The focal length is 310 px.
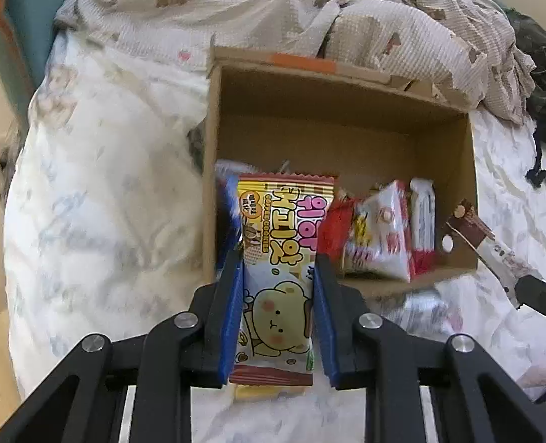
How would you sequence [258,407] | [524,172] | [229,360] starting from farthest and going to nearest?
[524,172]
[258,407]
[229,360]

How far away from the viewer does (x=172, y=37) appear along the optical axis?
1.466 ft

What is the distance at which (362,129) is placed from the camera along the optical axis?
35.4cm

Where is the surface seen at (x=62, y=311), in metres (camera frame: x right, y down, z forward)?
(-0.203, 0.095, 0.241)

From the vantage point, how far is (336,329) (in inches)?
3.23

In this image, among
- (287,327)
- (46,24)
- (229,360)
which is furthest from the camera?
(46,24)

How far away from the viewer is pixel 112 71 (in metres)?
0.391

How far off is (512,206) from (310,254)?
522 millimetres

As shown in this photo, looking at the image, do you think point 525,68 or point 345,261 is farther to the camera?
point 525,68

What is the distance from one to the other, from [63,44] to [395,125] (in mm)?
553

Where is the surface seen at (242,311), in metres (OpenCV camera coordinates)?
(-0.012, 0.036, 0.119)

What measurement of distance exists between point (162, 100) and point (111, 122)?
0.081 m

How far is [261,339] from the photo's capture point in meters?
0.120

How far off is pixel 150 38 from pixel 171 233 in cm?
36.2

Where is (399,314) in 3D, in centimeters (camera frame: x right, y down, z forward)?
(11.2, 8.6, 25.3)

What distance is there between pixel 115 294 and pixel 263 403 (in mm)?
171

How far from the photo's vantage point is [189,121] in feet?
1.264

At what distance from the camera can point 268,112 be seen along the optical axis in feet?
1.017

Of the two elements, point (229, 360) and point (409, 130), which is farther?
point (409, 130)

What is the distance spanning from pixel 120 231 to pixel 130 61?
11.40 inches

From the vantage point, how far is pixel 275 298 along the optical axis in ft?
0.387

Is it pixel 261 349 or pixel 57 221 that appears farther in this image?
pixel 57 221

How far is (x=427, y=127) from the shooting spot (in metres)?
0.341
